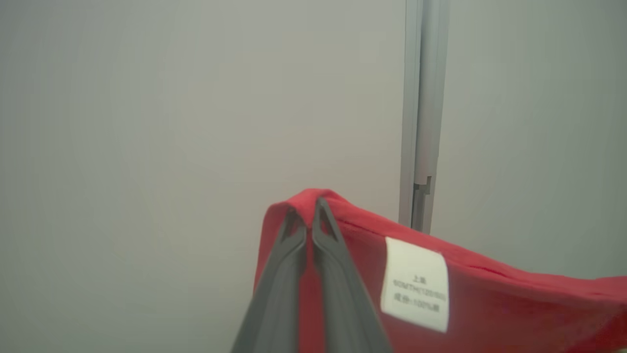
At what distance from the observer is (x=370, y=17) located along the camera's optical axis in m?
0.317

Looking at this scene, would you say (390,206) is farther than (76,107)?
Yes

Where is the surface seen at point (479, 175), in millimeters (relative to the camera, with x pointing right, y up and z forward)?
(300, 20, 429)

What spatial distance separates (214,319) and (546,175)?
669mm

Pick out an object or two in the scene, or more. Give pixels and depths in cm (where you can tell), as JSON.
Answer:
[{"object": "red garment", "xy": [489, 308]}, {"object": "pale wall", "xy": [146, 123], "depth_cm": 29.3}, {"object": "white care label", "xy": [415, 285]}, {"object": "grey upright metal strip", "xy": [421, 98], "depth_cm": 37.6}]

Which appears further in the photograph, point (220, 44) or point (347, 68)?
point (347, 68)

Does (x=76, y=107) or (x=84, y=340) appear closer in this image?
(x=76, y=107)

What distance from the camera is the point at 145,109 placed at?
0.947 feet

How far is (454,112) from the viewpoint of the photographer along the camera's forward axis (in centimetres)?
38.6

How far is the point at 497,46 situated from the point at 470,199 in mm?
256

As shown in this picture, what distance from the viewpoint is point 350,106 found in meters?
0.344

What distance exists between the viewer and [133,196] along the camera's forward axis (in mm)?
311

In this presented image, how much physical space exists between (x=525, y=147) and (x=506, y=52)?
0.569 feet

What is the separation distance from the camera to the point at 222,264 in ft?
1.195

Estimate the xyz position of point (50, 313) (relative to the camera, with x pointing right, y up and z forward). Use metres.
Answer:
(-0.378, -0.182, 0.323)

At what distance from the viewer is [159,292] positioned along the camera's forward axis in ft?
1.159

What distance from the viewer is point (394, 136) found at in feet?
1.217

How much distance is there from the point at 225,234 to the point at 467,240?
17.55 inches
